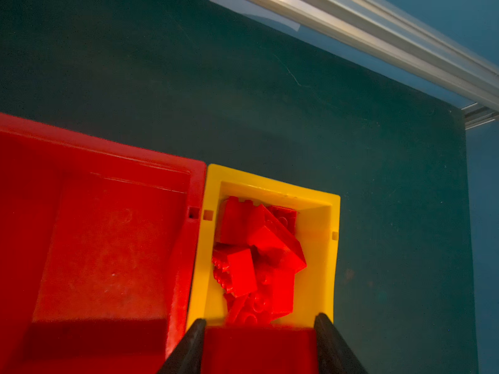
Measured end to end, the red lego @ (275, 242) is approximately 6.4cm.
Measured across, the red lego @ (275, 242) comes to 3.1cm.
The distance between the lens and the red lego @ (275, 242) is 17.7cm.
